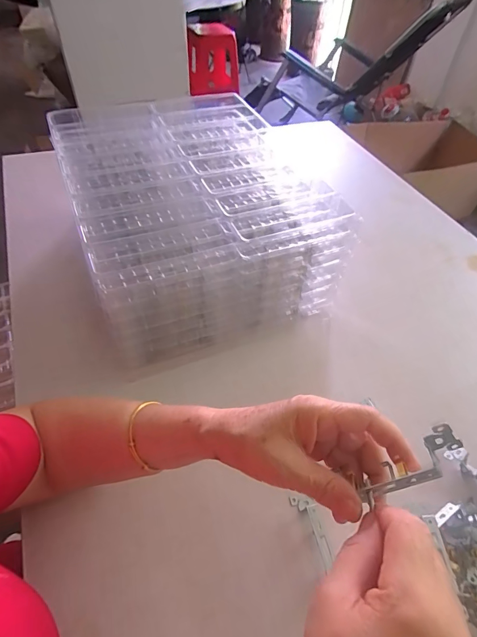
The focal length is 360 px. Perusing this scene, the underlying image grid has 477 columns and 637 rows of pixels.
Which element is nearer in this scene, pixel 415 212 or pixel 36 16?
pixel 415 212

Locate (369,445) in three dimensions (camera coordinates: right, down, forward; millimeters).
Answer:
(104, 101, 273)

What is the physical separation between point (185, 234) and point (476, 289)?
0.57 m

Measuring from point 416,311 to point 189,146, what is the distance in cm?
49.2

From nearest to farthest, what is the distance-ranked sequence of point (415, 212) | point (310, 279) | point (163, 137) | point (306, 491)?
point (306, 491), point (310, 279), point (163, 137), point (415, 212)

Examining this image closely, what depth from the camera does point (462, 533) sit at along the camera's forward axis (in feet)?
1.22

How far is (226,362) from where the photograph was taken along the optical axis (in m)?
0.54

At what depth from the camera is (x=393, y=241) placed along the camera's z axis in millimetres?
793

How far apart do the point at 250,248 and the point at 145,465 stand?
279 mm

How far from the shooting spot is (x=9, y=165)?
0.89 meters

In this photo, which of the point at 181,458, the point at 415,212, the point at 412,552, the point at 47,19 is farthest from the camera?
the point at 47,19

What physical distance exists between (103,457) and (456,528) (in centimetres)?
38.5

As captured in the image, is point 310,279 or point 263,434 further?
point 310,279

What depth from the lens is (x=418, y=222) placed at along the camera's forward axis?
2.676ft

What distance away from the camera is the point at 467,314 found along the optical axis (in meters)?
0.63

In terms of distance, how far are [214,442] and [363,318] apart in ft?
1.34

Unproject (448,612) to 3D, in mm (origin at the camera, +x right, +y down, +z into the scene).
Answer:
(102, 142, 162)

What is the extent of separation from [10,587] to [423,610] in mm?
269

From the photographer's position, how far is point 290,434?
26.1 cm

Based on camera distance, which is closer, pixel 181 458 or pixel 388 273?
pixel 181 458

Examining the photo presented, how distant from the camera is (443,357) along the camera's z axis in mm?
561

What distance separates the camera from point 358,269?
681 millimetres

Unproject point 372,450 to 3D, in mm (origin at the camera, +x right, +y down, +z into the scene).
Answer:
(106, 104, 272)
